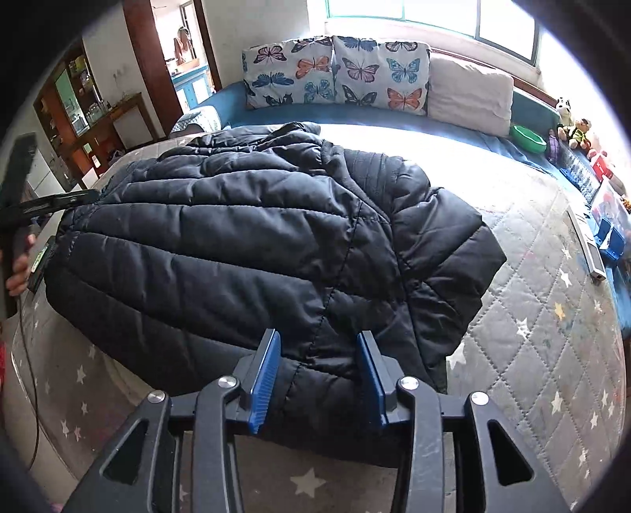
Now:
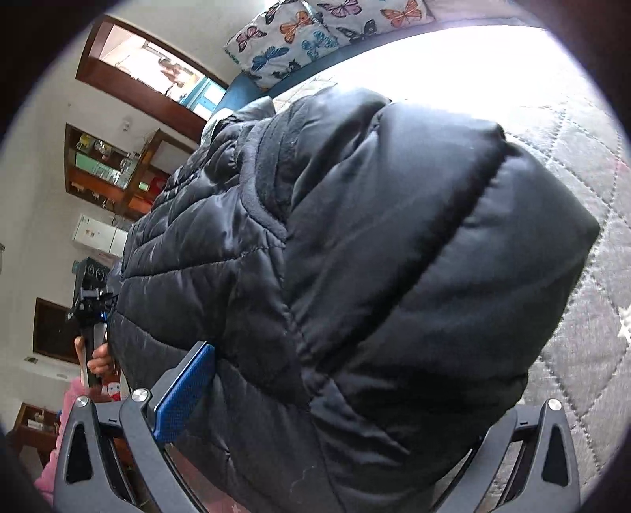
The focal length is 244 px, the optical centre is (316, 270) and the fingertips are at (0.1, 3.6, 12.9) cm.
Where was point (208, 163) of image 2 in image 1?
[283, 148]
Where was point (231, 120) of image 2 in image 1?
[301, 129]
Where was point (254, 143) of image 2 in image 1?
[343, 158]
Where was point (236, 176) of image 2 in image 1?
[323, 170]
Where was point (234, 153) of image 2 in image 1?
[321, 154]
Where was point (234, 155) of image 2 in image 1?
[321, 156]
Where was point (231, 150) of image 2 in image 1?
[317, 151]
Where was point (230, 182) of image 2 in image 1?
[318, 171]
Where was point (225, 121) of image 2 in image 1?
[295, 125]
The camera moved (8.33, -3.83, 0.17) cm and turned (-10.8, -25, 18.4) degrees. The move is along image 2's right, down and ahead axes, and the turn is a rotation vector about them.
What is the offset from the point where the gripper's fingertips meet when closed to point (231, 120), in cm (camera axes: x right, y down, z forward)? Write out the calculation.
Same point in image 1: (301, 129)
Lens distortion: large, but it mostly cancels out here
Corrected for the turn = (301, 129) rotated by (10.8, 25, -18.4) degrees = (354, 50)
Shift in x = 354 - 231 = 123 px
Pixels from centre = 354 - 316 = 38 px
Depth = (focal length * move right - pixels from centre * move ahead) / shift = (244 * 8.33 - 38 * 0.17) / 123 = (2032.52 - 6.46) / 123 = 2026.06 / 123 = 16.5 cm
Right of the camera ~ -7.0 cm
Down from the camera ~ -12.4 cm
Offset = (right, down, depth) - fingertips = (-7.0, -12.4, 16.5) - (0.1, 3.6, 12.9) = (-7.1, -16.0, 3.6) cm
If I closed now, would that point be between the fingertips? no
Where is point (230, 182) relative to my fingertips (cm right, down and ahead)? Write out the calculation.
Same point in image 1: (318, 171)
Lens distortion: small
Corrected for the turn = (318, 171) rotated by (10.8, 25, -18.4) degrees = (389, 88)
Shift in x = 389 - 230 = 159 px
Pixels from centre = 389 - 316 = 73 px
Depth = (focal length * move right - pixels from centre * move ahead) / shift = (244 * 8.33 - 73 * 0.17) / 159 = (2032.52 - 12.41) / 159 = 2020.11 / 159 = 12.7 cm
Right of the camera ~ -4.9 cm
Down from the camera ~ -5.0 cm
Offset = (right, down, depth) - fingertips = (-4.9, -5.0, 12.7) - (0.1, 3.6, 12.9) = (-5.0, -8.6, -0.2) cm
If I closed now, would that point be between the fingertips? no
